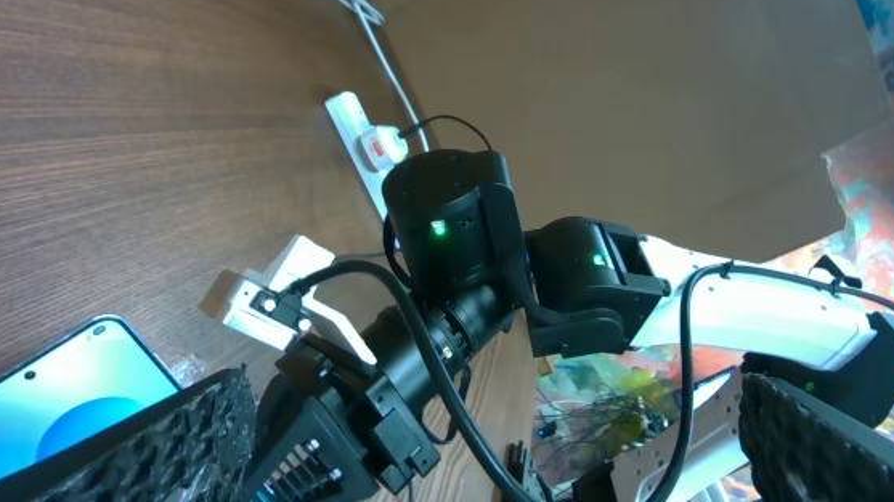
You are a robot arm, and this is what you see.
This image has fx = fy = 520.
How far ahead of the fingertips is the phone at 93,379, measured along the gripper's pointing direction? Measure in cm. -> 11.6 centimeters.
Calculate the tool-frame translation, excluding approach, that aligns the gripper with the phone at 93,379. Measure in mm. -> Left 198 millimeters and down 108 millimeters.
